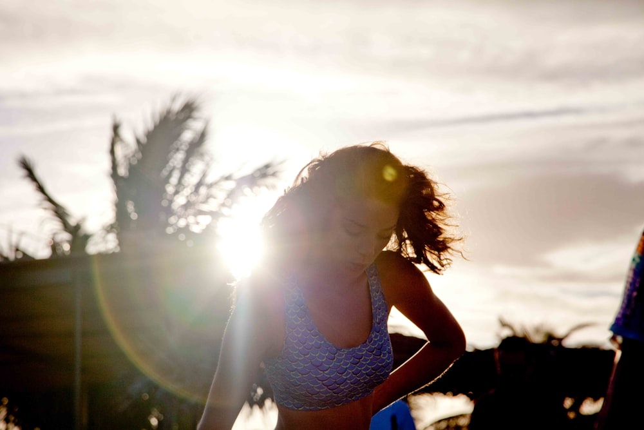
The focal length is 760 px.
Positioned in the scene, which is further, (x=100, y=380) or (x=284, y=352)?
(x=100, y=380)

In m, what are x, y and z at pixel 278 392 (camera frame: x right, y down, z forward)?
(-0.15, 0.60, 2.60)

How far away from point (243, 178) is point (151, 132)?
96.1 inches

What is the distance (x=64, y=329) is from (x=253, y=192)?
7935 mm

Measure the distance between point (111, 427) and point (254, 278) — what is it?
13040 mm

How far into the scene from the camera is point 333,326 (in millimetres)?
2631

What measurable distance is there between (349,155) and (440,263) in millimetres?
569

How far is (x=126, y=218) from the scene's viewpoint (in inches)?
634

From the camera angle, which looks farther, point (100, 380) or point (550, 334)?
point (100, 380)

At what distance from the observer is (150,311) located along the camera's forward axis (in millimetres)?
8891

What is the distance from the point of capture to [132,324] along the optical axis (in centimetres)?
902

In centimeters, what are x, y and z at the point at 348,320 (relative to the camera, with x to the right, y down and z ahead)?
(9, 37, 267)

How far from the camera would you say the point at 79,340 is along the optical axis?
8469 millimetres

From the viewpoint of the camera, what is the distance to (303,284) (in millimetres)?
2627

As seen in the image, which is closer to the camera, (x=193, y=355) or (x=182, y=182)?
(x=193, y=355)

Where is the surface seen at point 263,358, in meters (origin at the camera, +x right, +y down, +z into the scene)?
(-0.19, 0.46, 2.43)

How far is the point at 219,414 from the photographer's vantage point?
7.19ft

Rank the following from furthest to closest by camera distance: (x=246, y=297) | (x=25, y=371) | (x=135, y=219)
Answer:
(x=135, y=219)
(x=25, y=371)
(x=246, y=297)

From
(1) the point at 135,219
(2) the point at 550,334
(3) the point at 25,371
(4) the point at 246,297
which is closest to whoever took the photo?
(4) the point at 246,297

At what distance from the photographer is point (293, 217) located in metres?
2.64

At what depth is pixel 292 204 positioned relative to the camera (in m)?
2.68

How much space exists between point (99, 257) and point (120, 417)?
7.85 meters

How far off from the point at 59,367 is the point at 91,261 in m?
3.45
